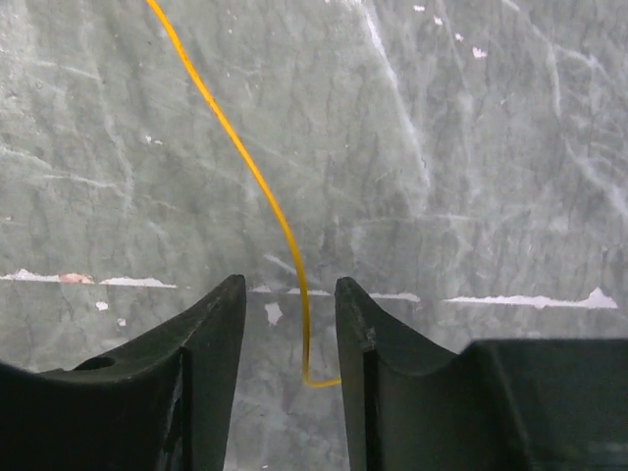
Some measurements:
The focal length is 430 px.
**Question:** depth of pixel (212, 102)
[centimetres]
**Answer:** It's roughly 14.2 cm from the lens.

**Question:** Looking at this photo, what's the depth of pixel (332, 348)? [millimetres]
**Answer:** It's roughly 174 mm from the lens.

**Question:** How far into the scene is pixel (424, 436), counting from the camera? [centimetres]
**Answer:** Depth: 4.6 cm.

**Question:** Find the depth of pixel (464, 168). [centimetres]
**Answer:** Around 17.5 cm.

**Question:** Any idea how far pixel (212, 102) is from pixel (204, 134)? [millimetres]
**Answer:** Around 11 mm.

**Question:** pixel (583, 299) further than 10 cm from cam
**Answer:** Yes

